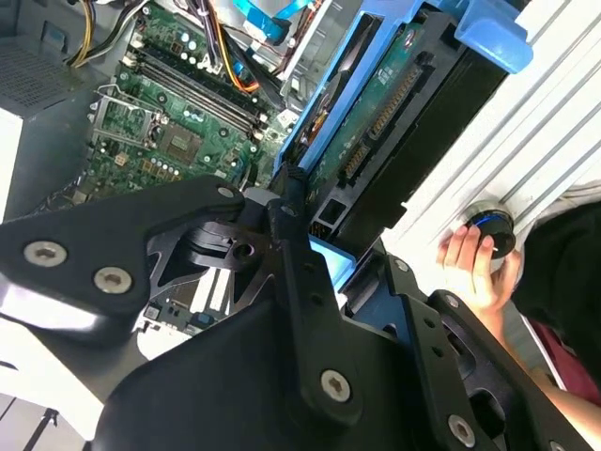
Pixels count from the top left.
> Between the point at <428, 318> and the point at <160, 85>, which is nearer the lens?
the point at <428, 318>
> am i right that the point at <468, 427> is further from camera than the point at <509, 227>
no
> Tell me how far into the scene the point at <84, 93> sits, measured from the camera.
36.1 centimetres
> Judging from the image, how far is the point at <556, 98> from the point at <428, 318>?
44.5 centimetres
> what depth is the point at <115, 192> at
47.0 centimetres
